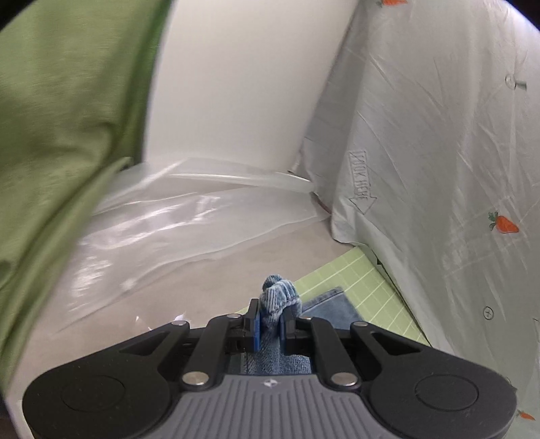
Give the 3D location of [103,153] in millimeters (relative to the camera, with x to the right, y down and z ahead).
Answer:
(-265, -160, 330)

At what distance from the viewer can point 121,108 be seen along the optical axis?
0.997 ft

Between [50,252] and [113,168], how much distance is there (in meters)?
0.154

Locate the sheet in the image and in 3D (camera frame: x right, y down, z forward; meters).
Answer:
(438, 169), at (0.302, -0.149, 0.365)

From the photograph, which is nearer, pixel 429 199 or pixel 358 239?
pixel 429 199

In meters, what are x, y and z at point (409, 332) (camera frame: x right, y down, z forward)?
(0.290, 0.163, 0.452)

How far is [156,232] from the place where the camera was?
360 mm

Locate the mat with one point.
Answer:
[365,286]

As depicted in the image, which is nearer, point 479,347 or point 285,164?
point 479,347

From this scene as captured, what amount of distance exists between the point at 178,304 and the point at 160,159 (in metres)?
0.228

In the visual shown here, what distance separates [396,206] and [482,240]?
187 millimetres

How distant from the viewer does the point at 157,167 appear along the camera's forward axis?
14.24 inches

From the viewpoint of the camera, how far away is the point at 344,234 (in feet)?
1.735

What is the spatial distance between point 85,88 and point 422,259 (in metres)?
0.641

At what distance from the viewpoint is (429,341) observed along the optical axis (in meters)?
0.449

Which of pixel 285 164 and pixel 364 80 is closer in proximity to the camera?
pixel 364 80

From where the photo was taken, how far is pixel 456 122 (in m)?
0.305

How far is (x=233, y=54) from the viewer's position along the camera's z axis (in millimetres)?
312

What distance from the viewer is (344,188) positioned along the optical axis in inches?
19.68
